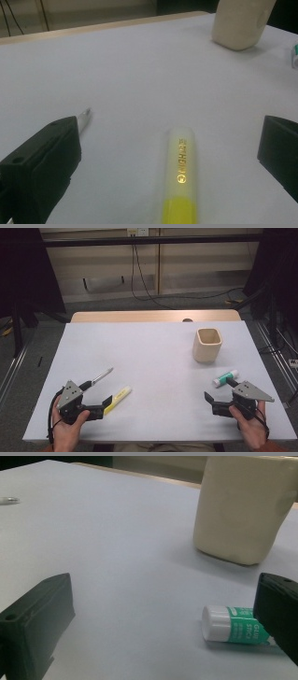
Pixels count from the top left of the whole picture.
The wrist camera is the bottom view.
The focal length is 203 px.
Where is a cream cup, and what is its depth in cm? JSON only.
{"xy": [247, 507], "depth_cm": 18.5}
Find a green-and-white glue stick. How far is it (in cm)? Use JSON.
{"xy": [229, 626], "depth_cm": 13.7}
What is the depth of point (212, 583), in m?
0.200
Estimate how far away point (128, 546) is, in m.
0.249
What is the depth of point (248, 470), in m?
0.169
